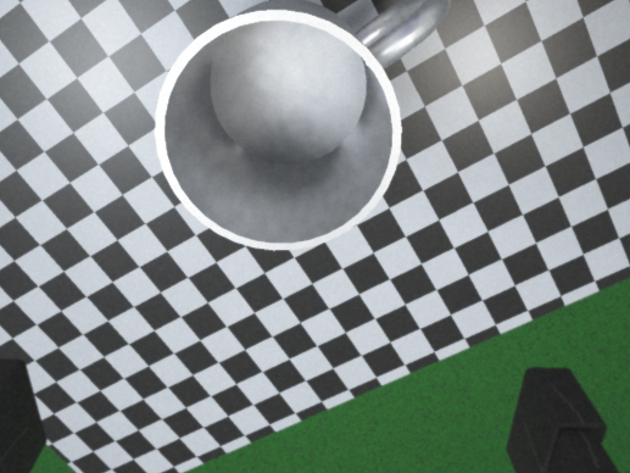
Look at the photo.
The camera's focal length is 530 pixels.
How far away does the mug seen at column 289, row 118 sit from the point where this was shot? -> 28.4 cm
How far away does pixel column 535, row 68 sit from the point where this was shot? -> 27.8 cm
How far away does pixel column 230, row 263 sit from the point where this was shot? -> 32.7 cm
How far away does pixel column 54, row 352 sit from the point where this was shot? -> 35.7 cm
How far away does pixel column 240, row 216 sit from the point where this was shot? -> 22.2 cm
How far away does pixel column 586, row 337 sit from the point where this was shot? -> 140.5 cm
